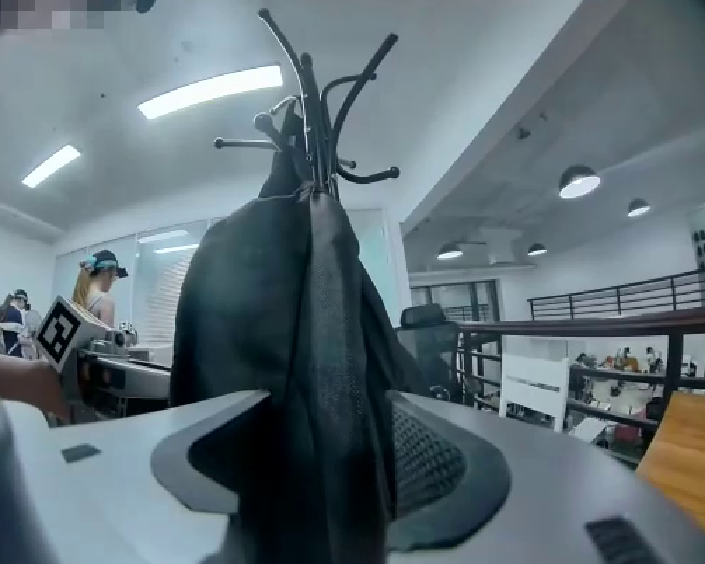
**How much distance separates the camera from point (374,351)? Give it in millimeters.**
124 mm

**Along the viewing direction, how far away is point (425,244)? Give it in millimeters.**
4754 mm

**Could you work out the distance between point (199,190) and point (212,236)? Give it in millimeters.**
2906 mm

